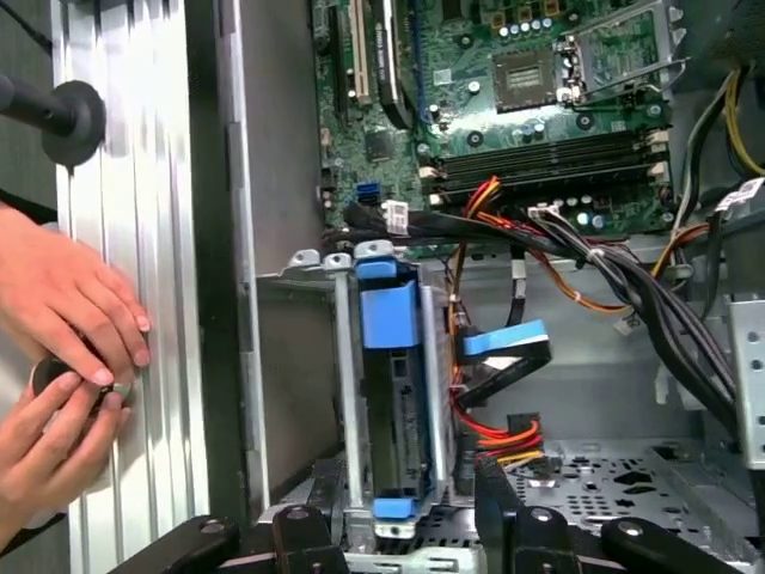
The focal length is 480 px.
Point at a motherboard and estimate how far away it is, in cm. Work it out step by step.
Pixel: (447, 95)
Edge pixels: (320, 117), (669, 117)
Span in pixels = 669 − 320 = 349 px
Real span ≈ 24.8 cm
Depth = focal length × real span / span in pixels = 480 × 24.8 / 349 = 34.1 cm
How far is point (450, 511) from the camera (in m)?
0.234
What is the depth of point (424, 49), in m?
0.354
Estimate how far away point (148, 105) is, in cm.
44.1
